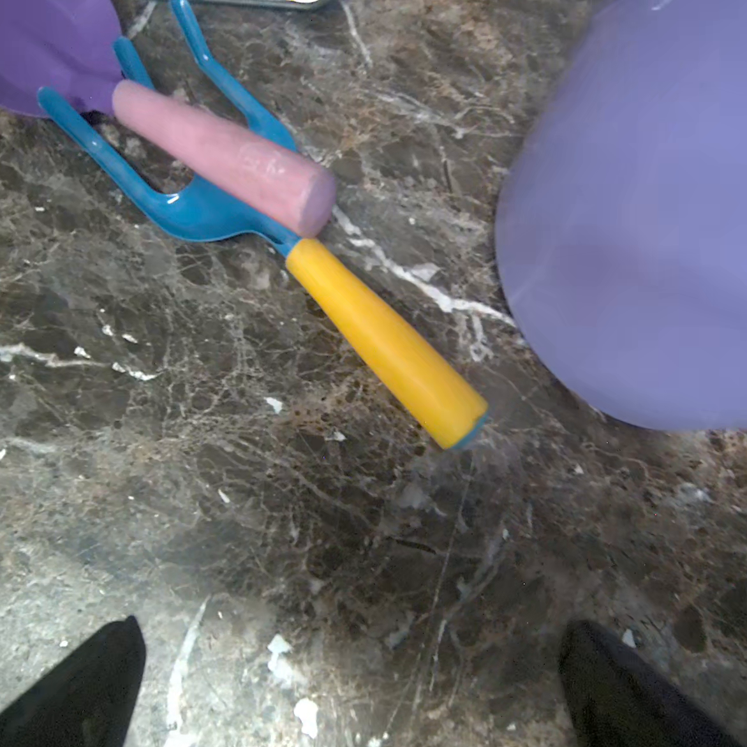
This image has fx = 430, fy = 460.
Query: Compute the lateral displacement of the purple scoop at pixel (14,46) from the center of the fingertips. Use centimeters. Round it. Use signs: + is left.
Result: 15
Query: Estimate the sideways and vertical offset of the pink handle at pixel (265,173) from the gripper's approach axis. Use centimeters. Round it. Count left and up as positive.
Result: (3, 8)
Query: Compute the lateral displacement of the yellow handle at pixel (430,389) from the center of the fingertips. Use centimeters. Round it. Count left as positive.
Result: -3
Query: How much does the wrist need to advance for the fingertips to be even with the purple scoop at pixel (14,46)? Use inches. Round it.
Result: 6
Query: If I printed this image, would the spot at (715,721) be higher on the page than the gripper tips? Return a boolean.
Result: false
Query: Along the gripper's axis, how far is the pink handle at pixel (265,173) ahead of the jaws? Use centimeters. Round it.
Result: 11
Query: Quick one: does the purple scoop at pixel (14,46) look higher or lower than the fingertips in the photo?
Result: higher
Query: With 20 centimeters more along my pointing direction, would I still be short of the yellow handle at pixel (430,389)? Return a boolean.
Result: false
